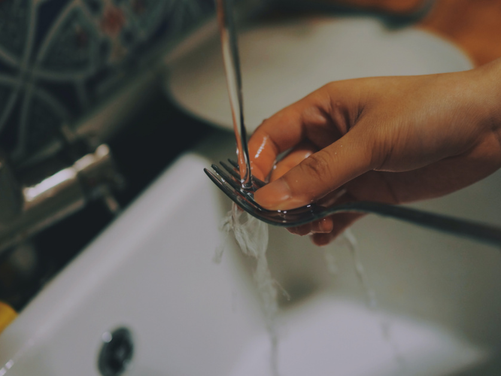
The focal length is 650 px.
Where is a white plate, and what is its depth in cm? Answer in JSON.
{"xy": [304, 64], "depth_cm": 52.3}
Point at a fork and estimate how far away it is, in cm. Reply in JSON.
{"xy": [391, 211], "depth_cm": 30.8}
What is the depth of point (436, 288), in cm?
49.5
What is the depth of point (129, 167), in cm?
51.7
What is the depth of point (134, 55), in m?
0.535
